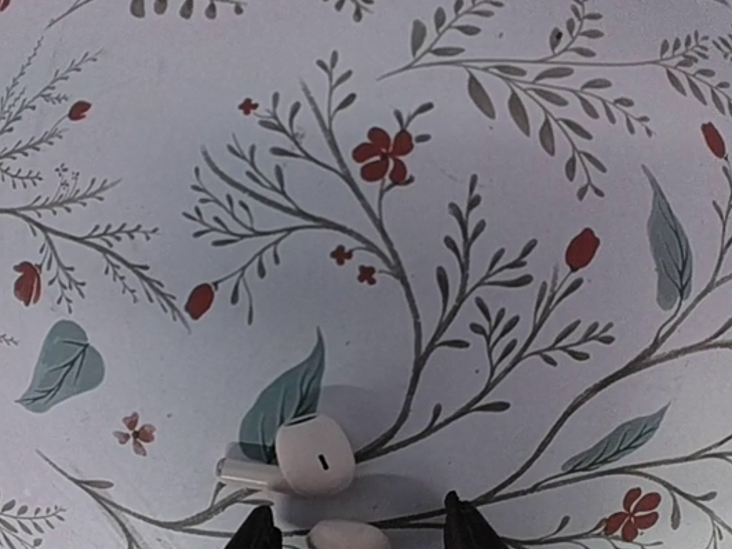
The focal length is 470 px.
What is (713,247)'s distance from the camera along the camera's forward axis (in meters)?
0.094

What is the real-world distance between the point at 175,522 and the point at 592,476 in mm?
101

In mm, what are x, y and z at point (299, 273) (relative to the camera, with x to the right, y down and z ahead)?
(-14, 0, 98)

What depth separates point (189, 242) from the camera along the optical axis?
0.099m

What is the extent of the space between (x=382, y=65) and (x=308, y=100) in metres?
0.018

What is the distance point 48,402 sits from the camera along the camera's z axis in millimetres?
101

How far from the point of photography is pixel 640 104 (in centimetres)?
9.5

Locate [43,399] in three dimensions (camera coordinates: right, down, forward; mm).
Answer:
(-85, 33, 101)

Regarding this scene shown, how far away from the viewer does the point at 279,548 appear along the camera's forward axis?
0.299 ft

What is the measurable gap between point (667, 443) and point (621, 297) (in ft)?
0.130

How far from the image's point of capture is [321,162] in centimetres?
9.8

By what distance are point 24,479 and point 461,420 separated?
0.399 ft

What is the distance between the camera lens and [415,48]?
9.7cm

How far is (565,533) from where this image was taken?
0.095 meters

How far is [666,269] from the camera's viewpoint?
0.094 m

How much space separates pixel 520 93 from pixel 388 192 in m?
0.038

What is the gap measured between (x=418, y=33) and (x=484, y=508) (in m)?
0.109

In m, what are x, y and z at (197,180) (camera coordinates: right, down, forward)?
(-0.037, -0.021, 0.099)
